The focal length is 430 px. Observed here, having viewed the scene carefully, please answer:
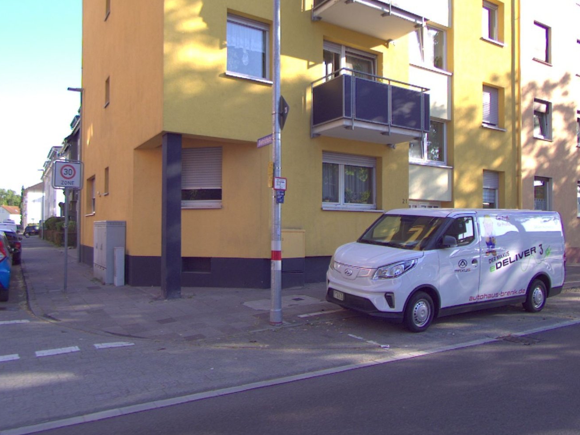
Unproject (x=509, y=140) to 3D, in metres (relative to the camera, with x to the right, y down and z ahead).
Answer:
(7.65, -2.62, 15.86)

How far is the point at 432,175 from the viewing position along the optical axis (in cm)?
1361

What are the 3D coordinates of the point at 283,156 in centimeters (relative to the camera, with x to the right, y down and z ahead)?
(-16, -141, 1042)

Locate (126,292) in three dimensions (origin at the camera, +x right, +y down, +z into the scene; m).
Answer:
(-3.72, 1.64, 9.61)

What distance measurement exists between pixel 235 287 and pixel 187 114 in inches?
154

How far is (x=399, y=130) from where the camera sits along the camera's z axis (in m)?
11.0

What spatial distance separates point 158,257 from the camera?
1058 centimetres

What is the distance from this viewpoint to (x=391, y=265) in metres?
6.99

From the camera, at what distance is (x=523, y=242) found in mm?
8422

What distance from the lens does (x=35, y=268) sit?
1451cm

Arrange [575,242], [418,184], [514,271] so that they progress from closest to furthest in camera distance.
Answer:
[514,271], [418,184], [575,242]

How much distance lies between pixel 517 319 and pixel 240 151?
6483 mm

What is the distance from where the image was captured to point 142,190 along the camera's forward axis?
35.0ft

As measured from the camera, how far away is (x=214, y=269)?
1029 cm

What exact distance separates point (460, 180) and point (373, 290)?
892 centimetres

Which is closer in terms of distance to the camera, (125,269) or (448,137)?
(125,269)

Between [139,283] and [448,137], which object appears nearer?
[139,283]

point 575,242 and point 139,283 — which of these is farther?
point 575,242

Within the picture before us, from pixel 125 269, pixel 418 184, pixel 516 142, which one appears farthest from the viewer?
pixel 516 142

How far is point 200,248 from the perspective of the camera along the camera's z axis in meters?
10.4

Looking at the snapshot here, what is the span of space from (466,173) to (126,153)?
10550mm

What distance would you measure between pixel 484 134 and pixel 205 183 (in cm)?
984

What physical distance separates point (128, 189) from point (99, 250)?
1.95 meters
